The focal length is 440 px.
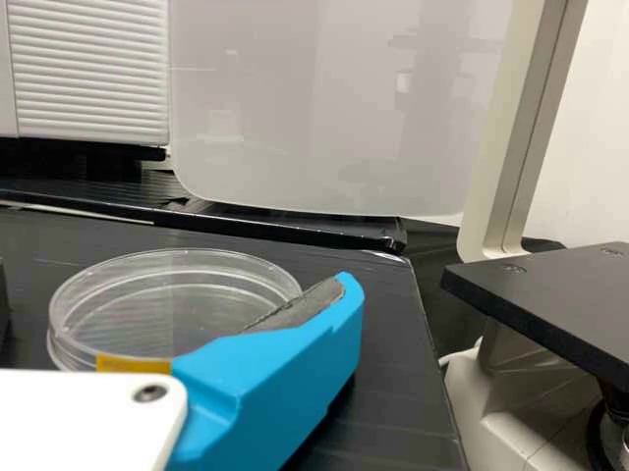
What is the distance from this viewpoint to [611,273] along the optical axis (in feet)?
0.828

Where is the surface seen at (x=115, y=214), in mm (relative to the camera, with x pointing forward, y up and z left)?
(440, 20, 196)

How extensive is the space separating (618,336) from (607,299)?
4.2 centimetres

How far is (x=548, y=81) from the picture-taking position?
0.277 meters

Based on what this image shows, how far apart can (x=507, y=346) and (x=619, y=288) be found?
0.065 metres

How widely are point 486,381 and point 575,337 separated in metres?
0.095

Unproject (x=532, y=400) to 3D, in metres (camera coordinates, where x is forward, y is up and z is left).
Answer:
(0.268, -0.100, -0.131)

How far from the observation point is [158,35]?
21.09 inches

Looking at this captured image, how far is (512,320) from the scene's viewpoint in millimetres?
200

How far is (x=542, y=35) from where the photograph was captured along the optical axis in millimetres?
262

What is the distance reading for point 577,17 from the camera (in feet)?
0.879

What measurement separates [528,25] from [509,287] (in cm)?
15.7

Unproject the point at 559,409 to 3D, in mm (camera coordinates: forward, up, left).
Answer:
(264, -104, -146)

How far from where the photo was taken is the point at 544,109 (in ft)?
0.937

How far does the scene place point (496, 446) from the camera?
248 mm

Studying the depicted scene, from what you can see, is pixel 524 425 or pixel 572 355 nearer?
pixel 572 355

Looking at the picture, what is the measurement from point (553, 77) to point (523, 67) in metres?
0.027

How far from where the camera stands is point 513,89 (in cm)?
27.3

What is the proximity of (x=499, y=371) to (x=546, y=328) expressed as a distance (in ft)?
0.272
